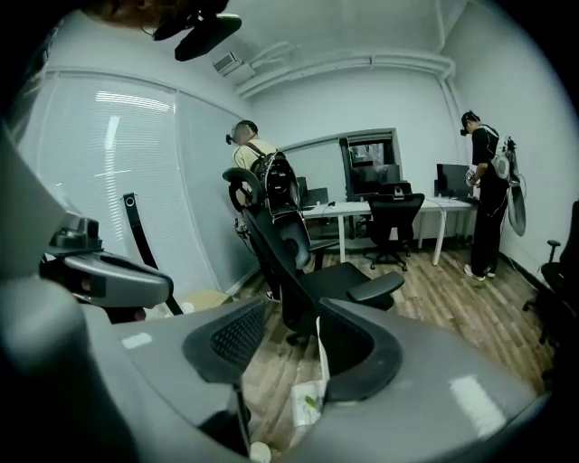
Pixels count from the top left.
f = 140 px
Input: Quick one: the surface at (363, 223) nearer the lens than the black office chair near (327, 282)?
Output: No
Input: Quick one: the surface at (272, 334) nearer the lens than the surface at (216, 283)?
Output: Yes
Input: Quick one: the surface at (290, 157) nearer the lens than the surface at (359, 135)?
Output: No
Input: Quick one: the surface at (342, 193) nearer the lens than the surface at (189, 146)?
Output: No
Input: Straight-line distance, the surface at (216, 283) to the black office chair near (327, 282)?
Output: 117 centimeters
Input: how far is it the surface at (342, 193) to the surface at (359, 135)
Output: 96 centimeters
Input: So how far is the surface at (189, 146) from the surface at (290, 157)?
Output: 155 centimeters
